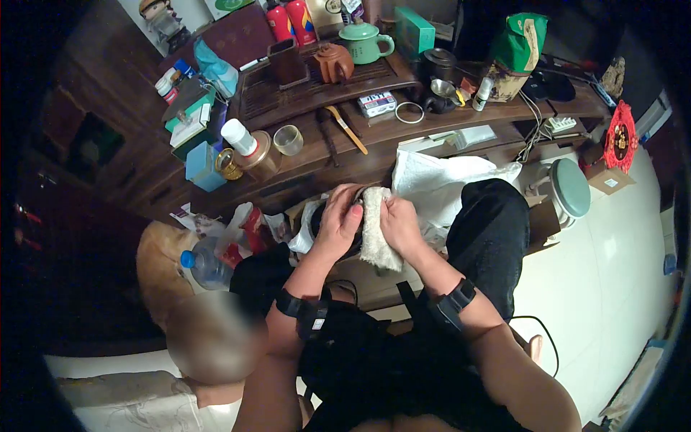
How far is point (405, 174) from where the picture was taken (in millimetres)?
606

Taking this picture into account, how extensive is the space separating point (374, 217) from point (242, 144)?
0.999 ft

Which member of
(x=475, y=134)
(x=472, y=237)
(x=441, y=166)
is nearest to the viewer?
(x=472, y=237)

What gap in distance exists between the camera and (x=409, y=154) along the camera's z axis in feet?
1.839

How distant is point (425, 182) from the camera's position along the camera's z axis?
1.977ft

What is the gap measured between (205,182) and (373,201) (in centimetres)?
44.1

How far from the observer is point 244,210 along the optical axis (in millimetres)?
592

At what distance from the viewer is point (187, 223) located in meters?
0.703

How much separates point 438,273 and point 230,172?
496 mm

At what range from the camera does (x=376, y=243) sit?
340 millimetres

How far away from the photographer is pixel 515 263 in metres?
0.344

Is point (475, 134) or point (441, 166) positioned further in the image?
point (475, 134)

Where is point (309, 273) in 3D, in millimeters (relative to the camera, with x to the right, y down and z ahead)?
(-68, 81, 333)

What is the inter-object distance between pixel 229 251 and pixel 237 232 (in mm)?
76

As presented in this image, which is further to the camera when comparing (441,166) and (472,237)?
(441,166)

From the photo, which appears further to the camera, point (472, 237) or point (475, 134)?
point (475, 134)

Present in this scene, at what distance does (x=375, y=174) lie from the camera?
26.25 inches

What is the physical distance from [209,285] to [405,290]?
673 millimetres

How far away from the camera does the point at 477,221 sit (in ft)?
1.259

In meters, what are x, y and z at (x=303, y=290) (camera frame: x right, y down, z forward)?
(-0.078, 0.107, 0.329)

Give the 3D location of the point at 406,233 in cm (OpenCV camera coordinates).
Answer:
(8.1, 1.8, 33.0)

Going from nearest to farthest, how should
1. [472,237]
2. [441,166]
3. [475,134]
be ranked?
1. [472,237]
2. [441,166]
3. [475,134]

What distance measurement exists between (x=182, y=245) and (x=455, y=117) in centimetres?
140.4
